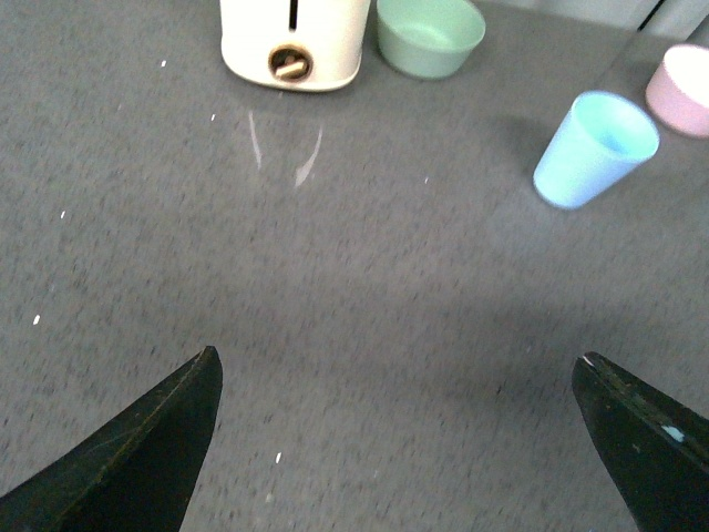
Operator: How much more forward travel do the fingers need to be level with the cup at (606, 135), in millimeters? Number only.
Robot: 326
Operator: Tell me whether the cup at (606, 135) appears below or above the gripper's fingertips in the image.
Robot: above
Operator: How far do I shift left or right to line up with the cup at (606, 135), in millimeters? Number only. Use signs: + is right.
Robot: +219
